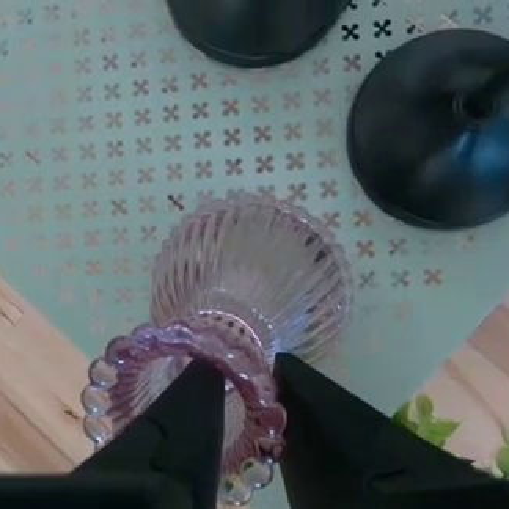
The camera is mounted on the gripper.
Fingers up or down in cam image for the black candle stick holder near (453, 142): up
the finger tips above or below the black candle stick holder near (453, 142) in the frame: below
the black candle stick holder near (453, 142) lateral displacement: 0.065 m to the right
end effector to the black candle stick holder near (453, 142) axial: 0.064 m
